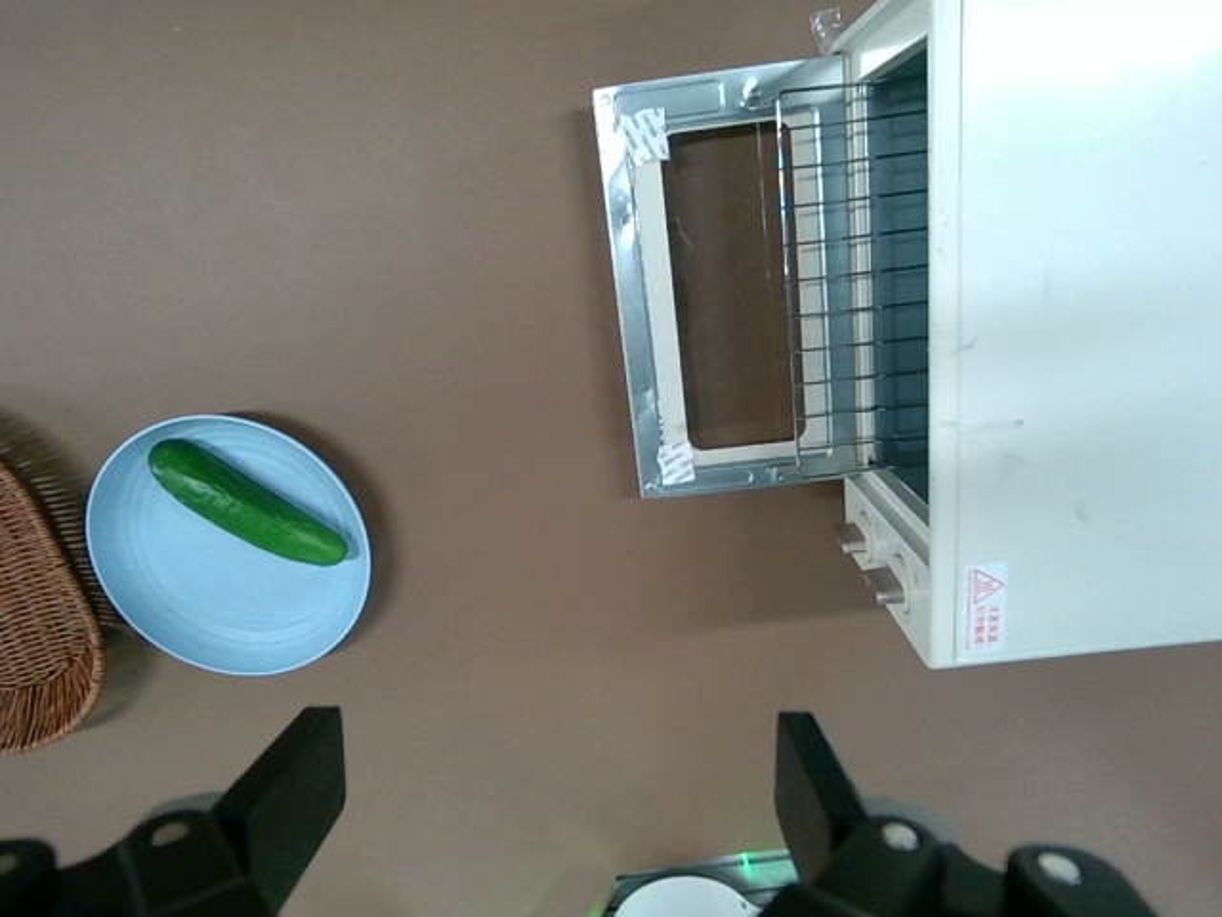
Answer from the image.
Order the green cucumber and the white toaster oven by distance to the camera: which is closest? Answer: the white toaster oven
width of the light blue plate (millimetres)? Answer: 225 millimeters
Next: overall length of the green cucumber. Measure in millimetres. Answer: 159 millimeters
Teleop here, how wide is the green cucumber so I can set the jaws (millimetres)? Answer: 43 millimeters
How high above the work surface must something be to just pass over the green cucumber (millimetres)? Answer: 41 millimeters
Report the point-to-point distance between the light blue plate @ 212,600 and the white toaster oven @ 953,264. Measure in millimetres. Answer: 608 millimeters
